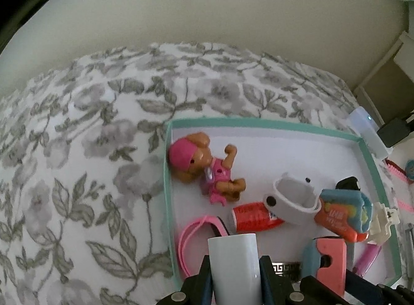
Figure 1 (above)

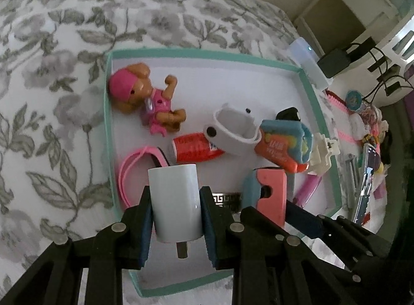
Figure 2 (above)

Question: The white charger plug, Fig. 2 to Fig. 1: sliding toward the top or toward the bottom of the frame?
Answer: toward the bottom

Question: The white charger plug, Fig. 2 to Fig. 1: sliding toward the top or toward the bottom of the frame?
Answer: toward the bottom

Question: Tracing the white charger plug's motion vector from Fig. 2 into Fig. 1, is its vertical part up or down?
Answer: down

